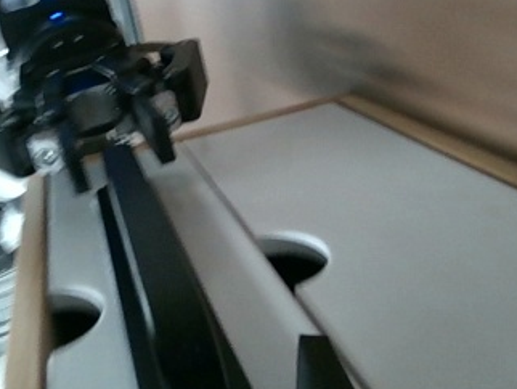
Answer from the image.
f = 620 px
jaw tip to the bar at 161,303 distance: 26 millimetres.
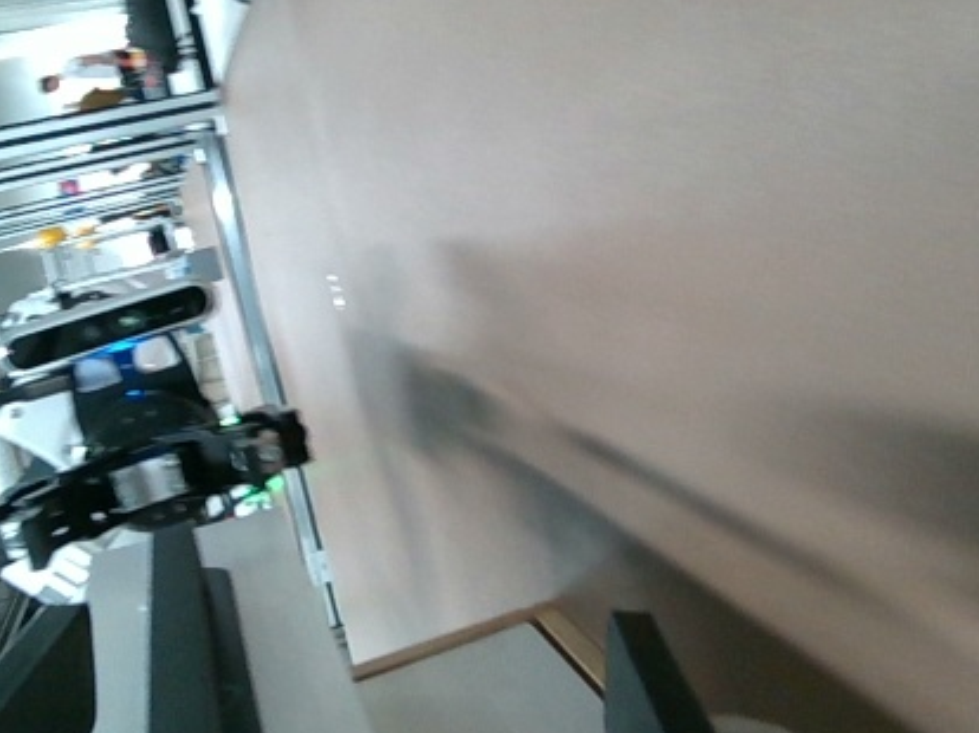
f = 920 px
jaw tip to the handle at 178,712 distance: 112 millimetres.
